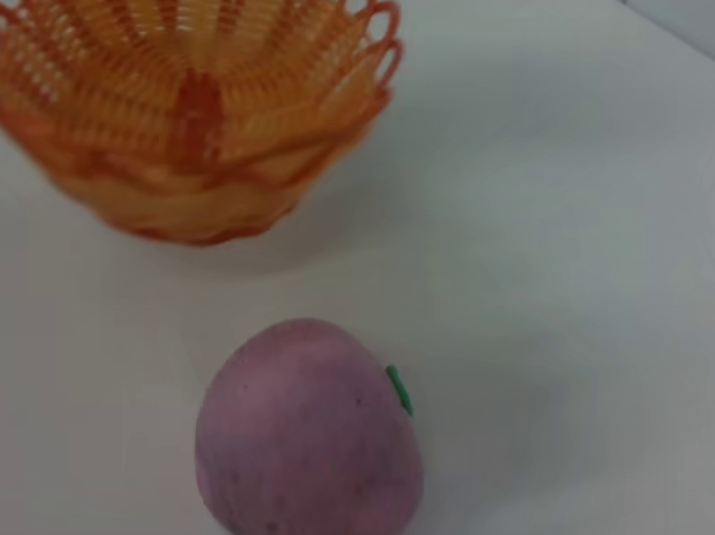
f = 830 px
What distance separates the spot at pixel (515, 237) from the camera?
0.342 metres
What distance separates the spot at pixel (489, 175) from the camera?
0.377 metres
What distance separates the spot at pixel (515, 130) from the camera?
0.410 metres
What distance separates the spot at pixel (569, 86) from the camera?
0.452 metres
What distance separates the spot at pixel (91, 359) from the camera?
0.272 metres
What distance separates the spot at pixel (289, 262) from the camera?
0.317 metres
